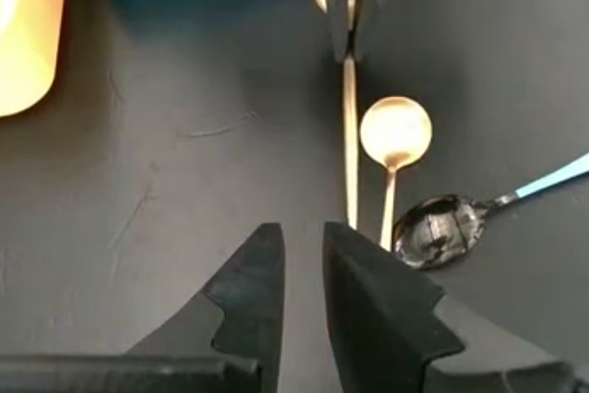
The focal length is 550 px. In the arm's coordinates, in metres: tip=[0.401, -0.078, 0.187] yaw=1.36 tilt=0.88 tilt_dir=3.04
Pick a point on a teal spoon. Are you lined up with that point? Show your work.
Teal spoon: pixel (438, 228)
Where the gripper would land if lowered vertically: (324, 378)
Offset right in the image ≈ 0.066 m
Offset up in the image ≈ 0.073 m
Image right, in the arm's axes = (cos(yaw), sin(yaw)) = (cos(1.36), sin(1.36)) = (0.209, 0.978)
Image up, in the arm's axes = (-sin(yaw), cos(yaw)) = (-0.978, 0.209)
Move = offset right × image right + offset up × image up = 0.066 × (0.209, 0.978) + 0.073 × (-0.978, 0.209) = (-0.058, 0.080) m
Target = tip + move = (0.401, -0.078) + (-0.058, 0.080) = (0.343, 0.002) m
Distance to move = √((-0.058)² + 0.080²) = 0.099 m
Lined up (within 0.02 m)? 0.099 ≥ 0.02, so no
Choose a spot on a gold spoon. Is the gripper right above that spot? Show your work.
Gold spoon: pixel (397, 125)
Where the gripper would land if lowered vertically: (324, 378)
Offset right in the image ≈ 0.051 m
Offset up in the image ≈ 0.131 m
Image right, in the arm's axes = (cos(yaw), sin(yaw)) = (cos(1.36), sin(1.36)) = (0.209, 0.978)
Image up, in the arm's axes = (-sin(yaw), cos(yaw)) = (-0.978, 0.209)
Move = offset right × image right + offset up × image up = 0.051 × (0.209, 0.978) + 0.131 × (-0.978, 0.209) = (-0.117, 0.077) m
Target = tip + move = (0.401, -0.078) + (-0.117, 0.077) = (0.284, -0.001) m
Distance to move = √((-0.117)² + 0.077²) = 0.140 m
Lined up (within 0.02 m)? 0.140 ≥ 0.02, so no
